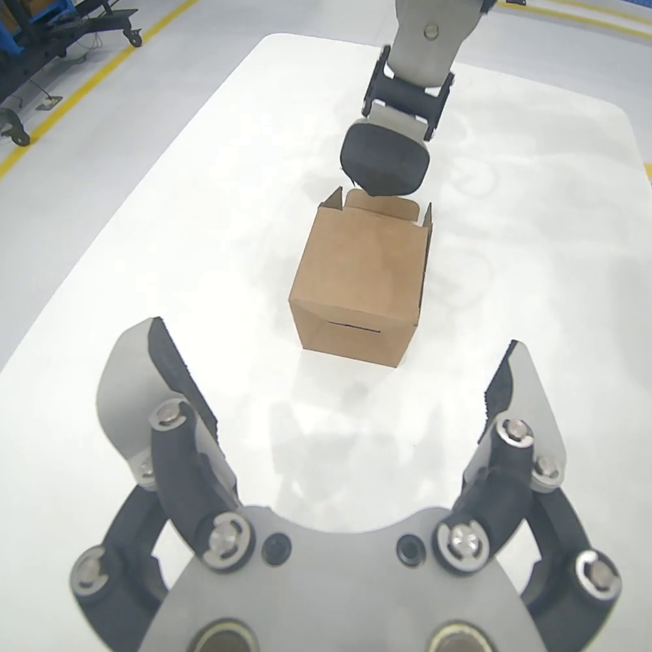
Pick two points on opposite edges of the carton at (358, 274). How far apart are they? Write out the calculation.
Actual size ≈ 8.0 cm
Endpoints: (300, 262), (423, 288)
Size in the image = sqrt((423 - 300)^2 + (288 - 262)^2) = 126 px
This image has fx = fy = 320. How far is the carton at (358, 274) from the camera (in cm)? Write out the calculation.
Distance = focal length * actual size / size in the image = 320 * 8.0 / 126 = 20.3 cm
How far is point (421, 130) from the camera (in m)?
0.202
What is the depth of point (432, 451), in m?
0.231
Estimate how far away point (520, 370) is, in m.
0.104
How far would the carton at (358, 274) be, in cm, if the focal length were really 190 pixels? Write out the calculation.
Distance = focal length * actual size / size in the image = 190 * 8.0 / 126 = 12.1 cm
